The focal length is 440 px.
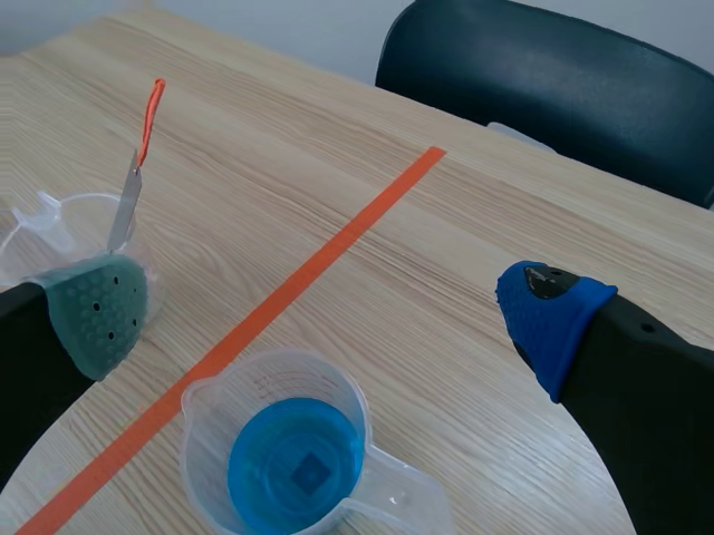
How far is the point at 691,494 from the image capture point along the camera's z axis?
0.065 m

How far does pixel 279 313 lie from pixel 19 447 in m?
0.283

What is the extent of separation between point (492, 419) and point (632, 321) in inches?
9.78

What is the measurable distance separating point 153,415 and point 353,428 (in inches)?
6.02

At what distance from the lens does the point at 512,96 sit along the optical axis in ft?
1.727

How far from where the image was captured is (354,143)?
49.4cm

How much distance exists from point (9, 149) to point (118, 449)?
423 millimetres

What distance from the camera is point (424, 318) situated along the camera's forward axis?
0.353 meters

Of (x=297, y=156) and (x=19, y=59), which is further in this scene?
(x=19, y=59)

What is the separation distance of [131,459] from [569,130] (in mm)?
526

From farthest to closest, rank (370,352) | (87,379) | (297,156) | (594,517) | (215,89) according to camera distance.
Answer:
(215,89)
(297,156)
(370,352)
(594,517)
(87,379)

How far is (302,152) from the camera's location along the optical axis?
0.488m

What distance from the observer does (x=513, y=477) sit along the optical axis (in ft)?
0.915

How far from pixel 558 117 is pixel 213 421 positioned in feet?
1.566

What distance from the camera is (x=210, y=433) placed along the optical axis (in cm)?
24.5

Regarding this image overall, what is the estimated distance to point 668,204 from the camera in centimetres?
42.0

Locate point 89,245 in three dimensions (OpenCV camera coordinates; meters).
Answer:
(-0.217, -0.015, 0.341)

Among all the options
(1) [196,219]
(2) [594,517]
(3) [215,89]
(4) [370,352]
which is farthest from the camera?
(3) [215,89]

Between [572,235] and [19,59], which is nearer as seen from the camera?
[572,235]

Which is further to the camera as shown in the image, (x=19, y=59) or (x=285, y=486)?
(x=19, y=59)

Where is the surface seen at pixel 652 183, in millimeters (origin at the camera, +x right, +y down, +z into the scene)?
(300, -85, 449)

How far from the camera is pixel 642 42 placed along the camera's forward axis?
0.465m

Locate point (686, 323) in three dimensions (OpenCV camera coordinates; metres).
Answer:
(0.256, 0.047, 0.341)
